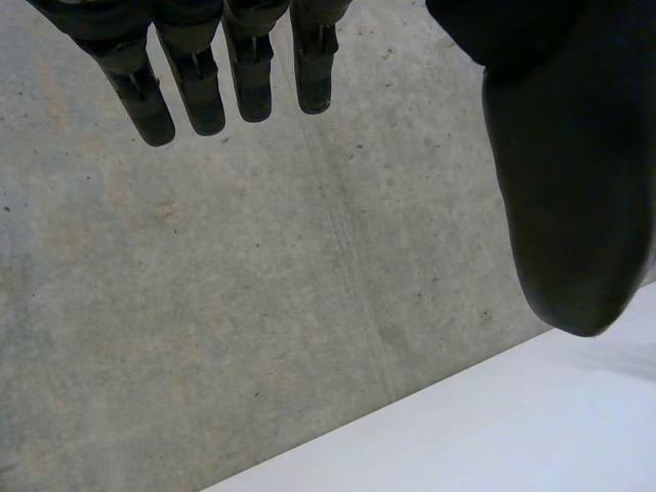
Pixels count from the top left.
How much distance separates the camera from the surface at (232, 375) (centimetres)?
61.3 centimetres
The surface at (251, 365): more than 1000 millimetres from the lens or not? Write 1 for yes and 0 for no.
0
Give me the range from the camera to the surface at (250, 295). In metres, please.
0.626 metres
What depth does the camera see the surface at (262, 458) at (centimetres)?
61.6 centimetres
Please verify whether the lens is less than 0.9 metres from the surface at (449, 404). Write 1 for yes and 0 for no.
1
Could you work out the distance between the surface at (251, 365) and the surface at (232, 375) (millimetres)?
32 millimetres
